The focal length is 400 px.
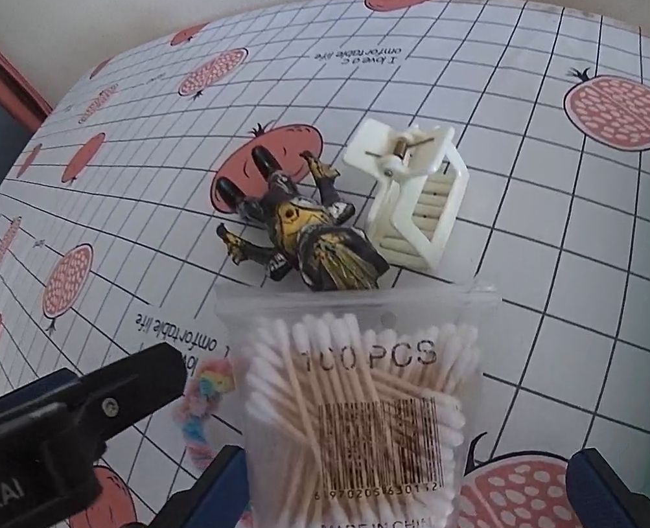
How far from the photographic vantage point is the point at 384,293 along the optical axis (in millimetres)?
121

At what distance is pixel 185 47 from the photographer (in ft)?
1.321

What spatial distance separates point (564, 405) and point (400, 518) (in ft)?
0.219

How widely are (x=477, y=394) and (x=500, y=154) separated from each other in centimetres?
11.0

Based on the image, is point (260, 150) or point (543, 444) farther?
point (260, 150)

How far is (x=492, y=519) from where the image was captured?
0.099 meters

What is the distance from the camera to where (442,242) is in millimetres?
147

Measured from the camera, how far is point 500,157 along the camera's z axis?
165 mm

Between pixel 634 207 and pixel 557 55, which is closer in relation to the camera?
pixel 634 207

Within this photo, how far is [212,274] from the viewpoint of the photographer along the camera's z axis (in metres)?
0.194

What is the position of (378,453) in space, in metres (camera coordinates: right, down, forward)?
(0.013, 0.050, 0.096)

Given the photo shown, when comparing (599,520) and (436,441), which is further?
(436,441)

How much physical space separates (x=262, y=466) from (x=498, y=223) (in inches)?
4.91

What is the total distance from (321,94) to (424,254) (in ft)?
0.488

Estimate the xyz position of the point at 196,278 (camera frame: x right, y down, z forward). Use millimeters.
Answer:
(-66, 6, 197)

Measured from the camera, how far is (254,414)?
109mm

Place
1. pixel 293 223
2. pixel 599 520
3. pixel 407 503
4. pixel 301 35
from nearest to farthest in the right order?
pixel 599 520
pixel 407 503
pixel 293 223
pixel 301 35

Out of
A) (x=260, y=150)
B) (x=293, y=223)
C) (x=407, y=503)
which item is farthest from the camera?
(x=260, y=150)

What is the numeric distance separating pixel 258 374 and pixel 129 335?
12.7 centimetres

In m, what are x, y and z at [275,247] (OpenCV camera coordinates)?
(-0.019, -0.007, 0.155)

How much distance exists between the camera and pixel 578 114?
0.533 ft

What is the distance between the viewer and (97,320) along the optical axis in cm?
22.1

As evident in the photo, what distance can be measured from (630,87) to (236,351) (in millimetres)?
237
